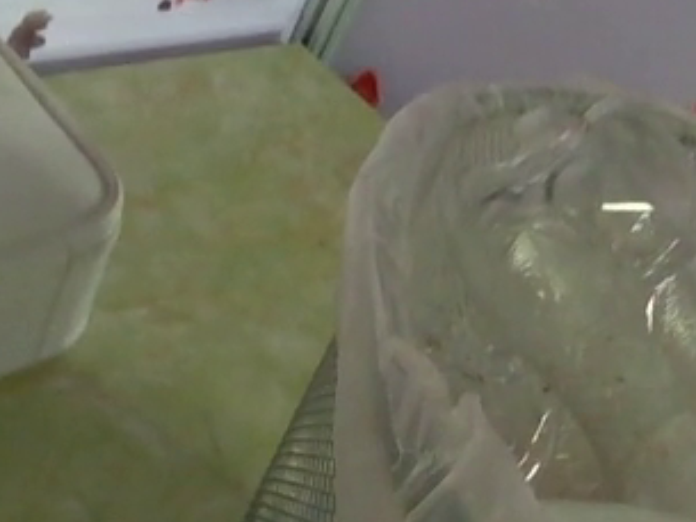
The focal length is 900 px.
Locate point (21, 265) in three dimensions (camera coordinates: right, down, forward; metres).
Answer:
(-0.143, 0.002, 0.397)

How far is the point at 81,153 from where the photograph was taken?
0.457 metres

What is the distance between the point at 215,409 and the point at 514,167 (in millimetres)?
288

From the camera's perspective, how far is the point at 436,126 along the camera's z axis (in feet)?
0.701

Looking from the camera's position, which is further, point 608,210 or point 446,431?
point 608,210

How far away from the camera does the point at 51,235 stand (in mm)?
410

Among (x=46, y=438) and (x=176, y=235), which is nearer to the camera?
(x=46, y=438)

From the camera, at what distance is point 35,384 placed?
0.460 meters

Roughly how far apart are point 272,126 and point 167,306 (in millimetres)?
237

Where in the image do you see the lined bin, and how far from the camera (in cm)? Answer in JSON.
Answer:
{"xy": [382, 313], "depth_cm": 15.5}

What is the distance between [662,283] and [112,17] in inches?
20.35

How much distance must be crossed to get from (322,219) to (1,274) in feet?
0.990

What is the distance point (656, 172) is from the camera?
0.297 metres

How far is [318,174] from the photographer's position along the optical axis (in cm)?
70.1

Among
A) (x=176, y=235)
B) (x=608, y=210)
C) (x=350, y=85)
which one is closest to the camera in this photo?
(x=608, y=210)

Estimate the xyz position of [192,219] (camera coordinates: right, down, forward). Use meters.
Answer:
(-0.103, -0.028, 0.599)

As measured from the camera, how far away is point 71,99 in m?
0.637

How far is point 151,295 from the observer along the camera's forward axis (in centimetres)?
53.7
